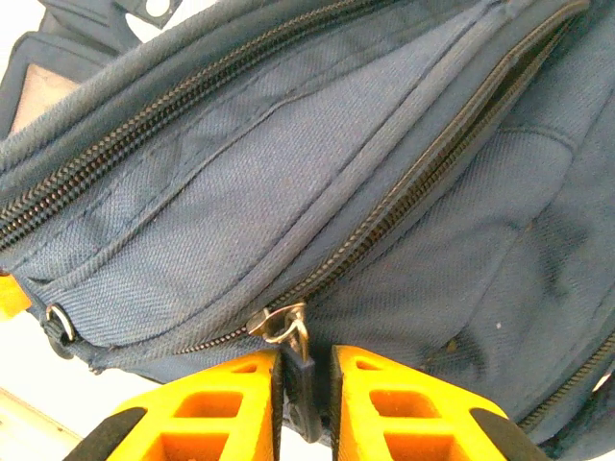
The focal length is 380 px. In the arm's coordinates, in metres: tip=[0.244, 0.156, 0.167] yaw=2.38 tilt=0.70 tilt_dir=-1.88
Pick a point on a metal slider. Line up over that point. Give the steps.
Metal slider: at (279, 322)
Going straight down, the gripper lands at: (308, 364)
Offset right in the picture ≈ -0.003 m
Offset up in the picture ≈ 0.011 m
Picture right, in the arm's axes = (cos(yaw), sin(yaw)) = (cos(2.38), sin(2.38)) = (-0.724, 0.690)
Picture up, in the arm's axes = (-sin(yaw), cos(yaw)) = (-0.690, -0.724)
Move = offset right * picture right + offset up * picture up = -0.003 * (-0.724, 0.690) + 0.011 * (-0.690, -0.724) = (-0.005, -0.010) m
New position = tip + move = (0.244, 0.156) + (-0.005, -0.010) = (0.239, 0.146) m
Length of the move = sqrt((-0.005)^2 + (-0.010)^2) = 0.011 m
Lined up to begin with (within 0.02 m)? 0.011 < 0.02, so yes
